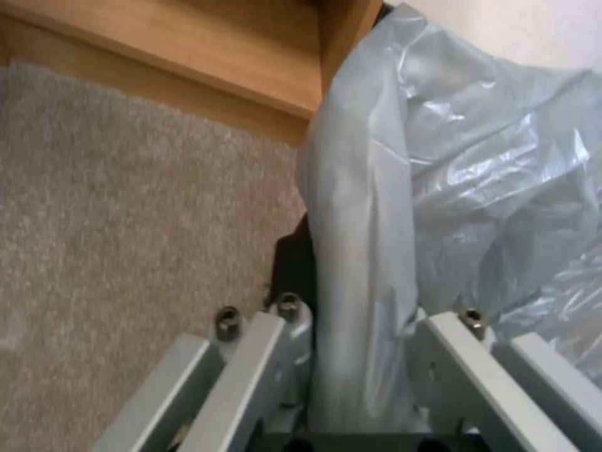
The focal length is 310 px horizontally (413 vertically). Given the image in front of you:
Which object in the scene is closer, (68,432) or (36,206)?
(68,432)

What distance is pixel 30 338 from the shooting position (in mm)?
276

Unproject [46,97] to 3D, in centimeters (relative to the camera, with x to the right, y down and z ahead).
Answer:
(-30.1, -11.3, 35.6)

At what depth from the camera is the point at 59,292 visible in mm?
296

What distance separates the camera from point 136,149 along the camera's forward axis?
0.371 m

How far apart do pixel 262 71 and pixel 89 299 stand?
278 mm

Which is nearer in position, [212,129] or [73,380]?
[73,380]

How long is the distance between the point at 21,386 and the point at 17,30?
0.941ft

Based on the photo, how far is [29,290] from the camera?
0.288 m

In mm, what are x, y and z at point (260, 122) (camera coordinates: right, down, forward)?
(-57, -107, 423)

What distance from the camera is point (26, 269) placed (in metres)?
0.293

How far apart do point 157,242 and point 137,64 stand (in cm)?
16.3

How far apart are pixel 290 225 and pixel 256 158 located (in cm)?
8.6

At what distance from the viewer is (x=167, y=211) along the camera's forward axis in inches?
14.13

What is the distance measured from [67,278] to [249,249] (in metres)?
0.187

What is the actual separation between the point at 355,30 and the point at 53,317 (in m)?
0.374

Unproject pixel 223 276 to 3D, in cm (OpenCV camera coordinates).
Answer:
(-9.1, 4.4, 35.7)

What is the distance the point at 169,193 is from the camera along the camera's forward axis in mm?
367

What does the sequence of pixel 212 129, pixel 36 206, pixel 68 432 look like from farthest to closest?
pixel 212 129 > pixel 36 206 > pixel 68 432

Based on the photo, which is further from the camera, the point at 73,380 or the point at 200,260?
the point at 200,260

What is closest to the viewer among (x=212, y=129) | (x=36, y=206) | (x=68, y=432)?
(x=68, y=432)

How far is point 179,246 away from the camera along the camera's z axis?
1.151ft

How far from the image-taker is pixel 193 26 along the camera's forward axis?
387mm
